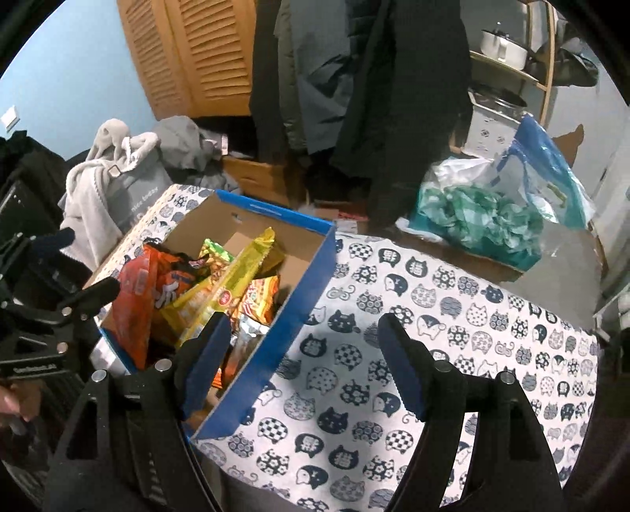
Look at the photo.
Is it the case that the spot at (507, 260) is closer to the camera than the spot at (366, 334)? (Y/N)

N.

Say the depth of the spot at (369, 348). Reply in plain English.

Approximately 31.9 centimeters.

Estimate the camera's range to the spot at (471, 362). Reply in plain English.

The camera is 28.7 centimeters from the spot at (471, 362).

